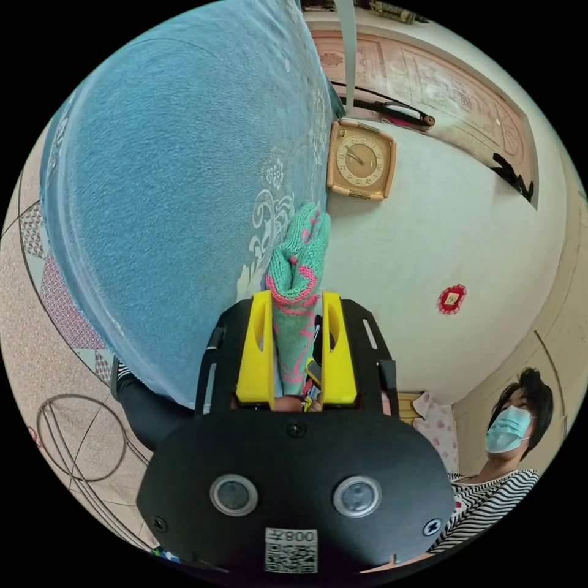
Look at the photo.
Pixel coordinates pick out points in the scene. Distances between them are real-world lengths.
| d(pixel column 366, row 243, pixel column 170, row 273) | 149.4 cm |
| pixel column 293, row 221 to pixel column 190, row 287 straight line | 32.4 cm |
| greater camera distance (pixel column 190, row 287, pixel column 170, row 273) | pixel column 190, row 287 |
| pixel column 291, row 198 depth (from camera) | 36.6 cm |
